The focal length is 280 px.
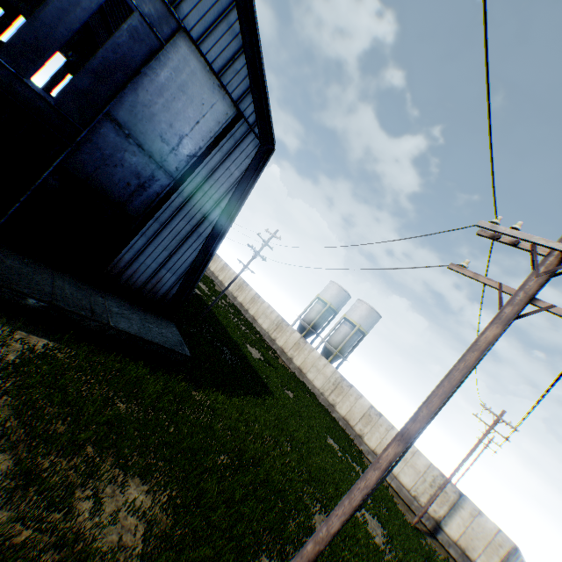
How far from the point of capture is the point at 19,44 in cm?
870

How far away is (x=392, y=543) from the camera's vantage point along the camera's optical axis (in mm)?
14180

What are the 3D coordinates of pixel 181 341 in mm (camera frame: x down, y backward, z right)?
(3169, -14805, -5251)

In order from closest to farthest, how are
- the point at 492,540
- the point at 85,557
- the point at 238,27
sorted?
the point at 85,557 → the point at 238,27 → the point at 492,540

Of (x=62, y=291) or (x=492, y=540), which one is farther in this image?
(x=492, y=540)

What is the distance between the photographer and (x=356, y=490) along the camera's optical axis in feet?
13.8

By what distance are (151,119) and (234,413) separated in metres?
13.4

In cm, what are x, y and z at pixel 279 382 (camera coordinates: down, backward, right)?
(845, -2341, -11)

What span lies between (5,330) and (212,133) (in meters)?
10.8

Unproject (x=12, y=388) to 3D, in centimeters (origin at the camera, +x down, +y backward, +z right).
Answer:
(241, -629, -601)

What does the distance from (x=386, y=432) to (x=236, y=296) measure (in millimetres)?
27239

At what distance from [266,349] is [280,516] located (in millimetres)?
22040

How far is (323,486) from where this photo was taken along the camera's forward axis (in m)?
14.0

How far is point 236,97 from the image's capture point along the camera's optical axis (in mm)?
13000

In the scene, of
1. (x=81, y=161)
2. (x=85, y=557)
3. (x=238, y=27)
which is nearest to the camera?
(x=85, y=557)

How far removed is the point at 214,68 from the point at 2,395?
13417mm

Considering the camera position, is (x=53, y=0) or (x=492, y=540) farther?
(x=492, y=540)

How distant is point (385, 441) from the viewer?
80.9 feet

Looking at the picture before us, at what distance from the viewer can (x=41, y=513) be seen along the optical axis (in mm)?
4812

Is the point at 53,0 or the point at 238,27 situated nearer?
the point at 53,0

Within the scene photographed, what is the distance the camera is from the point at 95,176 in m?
11.4

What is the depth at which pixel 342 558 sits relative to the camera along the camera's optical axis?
33.5 ft

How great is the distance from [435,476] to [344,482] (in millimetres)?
11512
